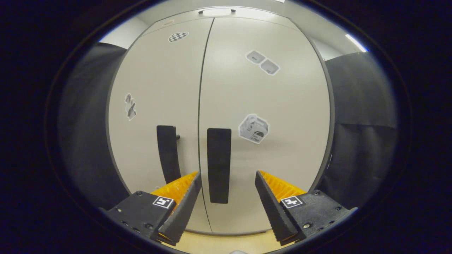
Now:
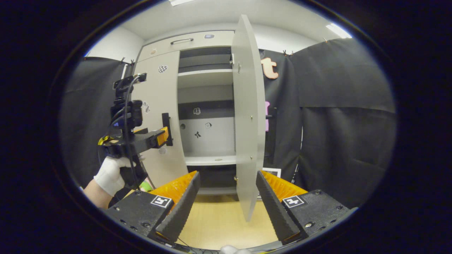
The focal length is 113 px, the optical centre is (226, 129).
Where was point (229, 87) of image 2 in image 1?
hidden
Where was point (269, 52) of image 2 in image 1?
hidden
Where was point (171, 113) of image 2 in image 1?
[184, 122]
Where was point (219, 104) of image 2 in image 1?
hidden
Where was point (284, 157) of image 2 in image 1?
hidden
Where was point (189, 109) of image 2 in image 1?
hidden
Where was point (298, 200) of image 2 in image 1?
on the gripper
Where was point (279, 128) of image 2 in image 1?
hidden
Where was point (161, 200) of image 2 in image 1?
on the gripper
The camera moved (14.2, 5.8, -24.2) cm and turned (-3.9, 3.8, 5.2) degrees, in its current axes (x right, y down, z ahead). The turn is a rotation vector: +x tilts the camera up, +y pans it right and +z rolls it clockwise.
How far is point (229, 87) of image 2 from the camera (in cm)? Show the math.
In image 1: hidden, so can't triangulate
Estimated depth ≈ 69.8 cm
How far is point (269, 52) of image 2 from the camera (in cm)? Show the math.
In image 1: hidden, so can't triangulate
Estimated depth ≈ 89.2 cm
